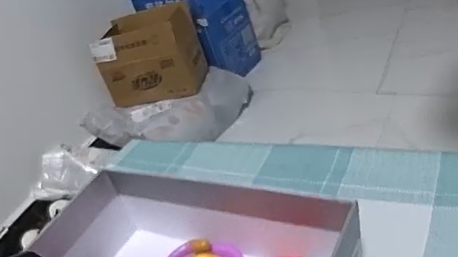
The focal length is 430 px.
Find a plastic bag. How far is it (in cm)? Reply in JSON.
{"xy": [198, 118], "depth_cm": 113.0}
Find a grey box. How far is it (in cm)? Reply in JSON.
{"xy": [136, 216], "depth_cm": 31.9}
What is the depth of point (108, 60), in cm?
115.2
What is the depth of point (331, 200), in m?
0.21
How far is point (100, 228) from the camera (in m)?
0.30
